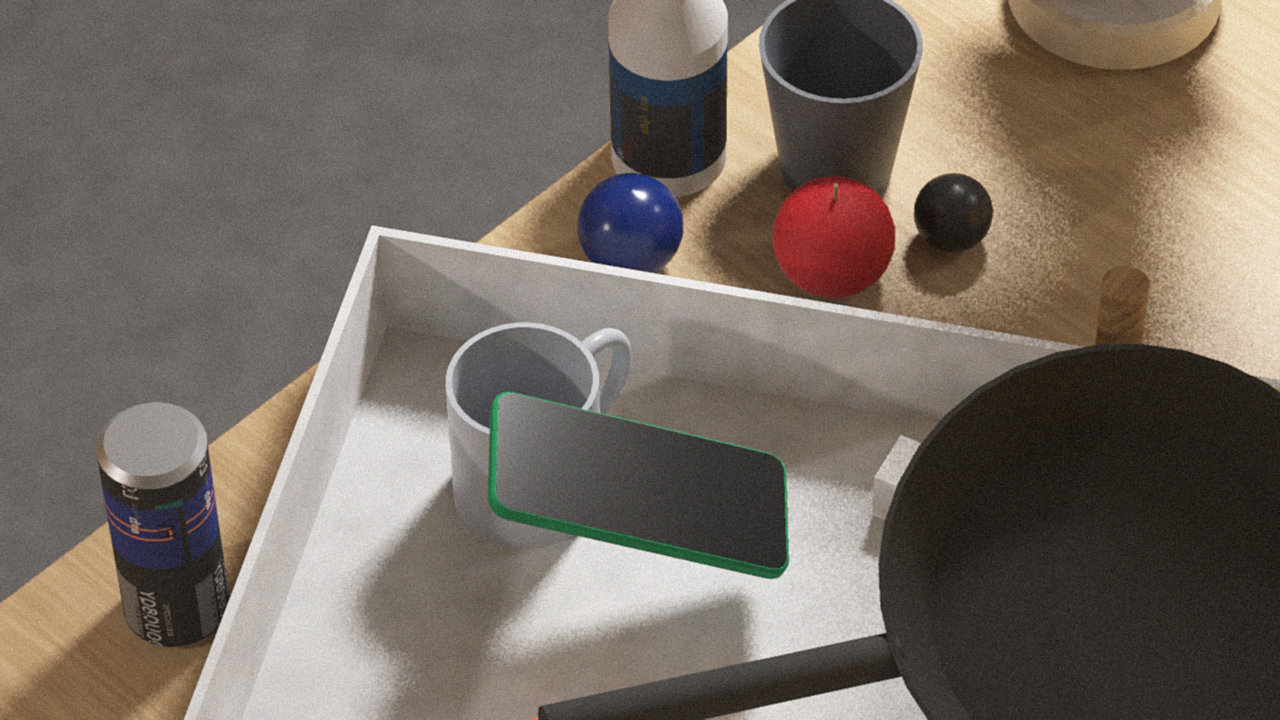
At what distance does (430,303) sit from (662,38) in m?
0.185

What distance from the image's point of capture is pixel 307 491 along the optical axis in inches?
81.83

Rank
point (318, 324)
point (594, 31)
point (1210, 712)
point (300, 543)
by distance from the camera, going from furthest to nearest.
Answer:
point (594, 31)
point (318, 324)
point (300, 543)
point (1210, 712)

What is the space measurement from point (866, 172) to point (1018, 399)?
0.281m

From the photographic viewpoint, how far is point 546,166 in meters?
3.493

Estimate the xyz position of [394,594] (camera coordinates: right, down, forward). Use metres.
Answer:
(-0.123, 0.118, 2.074)

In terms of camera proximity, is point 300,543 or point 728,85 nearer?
point 300,543

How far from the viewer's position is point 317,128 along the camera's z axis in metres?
3.525

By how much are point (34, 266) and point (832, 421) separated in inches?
55.83

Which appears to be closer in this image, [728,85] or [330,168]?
[728,85]

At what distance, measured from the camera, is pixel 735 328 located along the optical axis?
212.6 centimetres

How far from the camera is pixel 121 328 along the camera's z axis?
3379mm

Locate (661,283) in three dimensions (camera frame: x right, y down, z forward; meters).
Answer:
(0.011, -0.039, 2.113)

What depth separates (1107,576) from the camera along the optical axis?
6.468 feet

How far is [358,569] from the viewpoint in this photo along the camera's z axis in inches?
82.07

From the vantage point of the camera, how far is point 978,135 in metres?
2.282

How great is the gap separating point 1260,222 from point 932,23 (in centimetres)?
23.0

